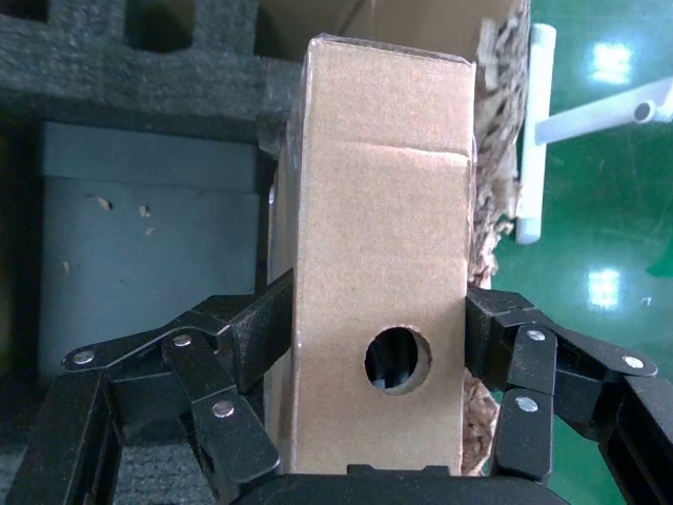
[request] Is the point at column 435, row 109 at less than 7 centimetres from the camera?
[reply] no
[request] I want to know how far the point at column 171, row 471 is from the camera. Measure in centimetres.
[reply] 30.3 centimetres
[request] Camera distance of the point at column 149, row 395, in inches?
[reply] 4.0 inches
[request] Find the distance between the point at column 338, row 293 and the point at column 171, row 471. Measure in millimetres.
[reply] 245 millimetres
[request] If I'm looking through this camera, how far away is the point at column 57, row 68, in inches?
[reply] 10.7 inches
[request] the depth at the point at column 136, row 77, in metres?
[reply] 0.284 metres
